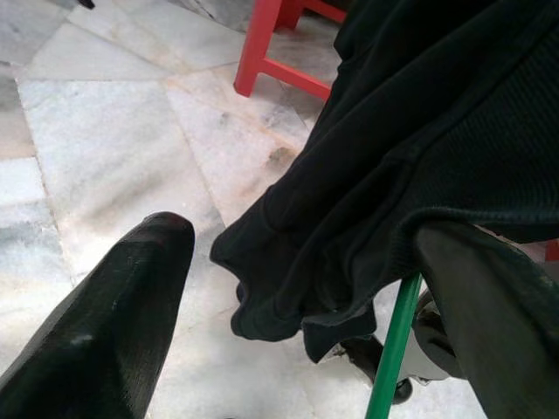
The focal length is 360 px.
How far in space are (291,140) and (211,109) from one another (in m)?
0.207

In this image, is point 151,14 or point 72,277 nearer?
point 72,277

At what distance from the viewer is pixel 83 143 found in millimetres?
749

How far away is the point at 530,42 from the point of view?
0.078m

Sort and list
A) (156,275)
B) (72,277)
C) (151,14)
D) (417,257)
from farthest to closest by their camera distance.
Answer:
(151,14)
(72,277)
(417,257)
(156,275)

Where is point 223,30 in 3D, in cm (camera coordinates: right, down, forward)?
(-16.3, -50.1, 97.8)

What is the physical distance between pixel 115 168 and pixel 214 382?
46.8cm

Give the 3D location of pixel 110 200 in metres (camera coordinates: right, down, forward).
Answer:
(-0.344, -0.020, 0.710)

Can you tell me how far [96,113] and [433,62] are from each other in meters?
0.844

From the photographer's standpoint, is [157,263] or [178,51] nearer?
[157,263]

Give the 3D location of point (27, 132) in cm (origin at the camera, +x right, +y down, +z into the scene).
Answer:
(-53.1, -16.4, 73.5)

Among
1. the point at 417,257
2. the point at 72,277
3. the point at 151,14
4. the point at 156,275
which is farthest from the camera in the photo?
the point at 151,14

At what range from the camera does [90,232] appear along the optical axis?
0.675 m

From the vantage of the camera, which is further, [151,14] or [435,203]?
[151,14]

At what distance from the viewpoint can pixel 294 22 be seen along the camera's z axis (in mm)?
1020

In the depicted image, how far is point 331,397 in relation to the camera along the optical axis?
62.4 cm

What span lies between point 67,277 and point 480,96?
0.714m

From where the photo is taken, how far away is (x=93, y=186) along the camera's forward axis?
28.10 inches

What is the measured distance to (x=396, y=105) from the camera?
114 millimetres

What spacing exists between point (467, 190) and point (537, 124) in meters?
0.023

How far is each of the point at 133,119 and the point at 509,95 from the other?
835mm

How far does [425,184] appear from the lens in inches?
4.15

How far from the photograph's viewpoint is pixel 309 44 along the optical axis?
3.365 feet
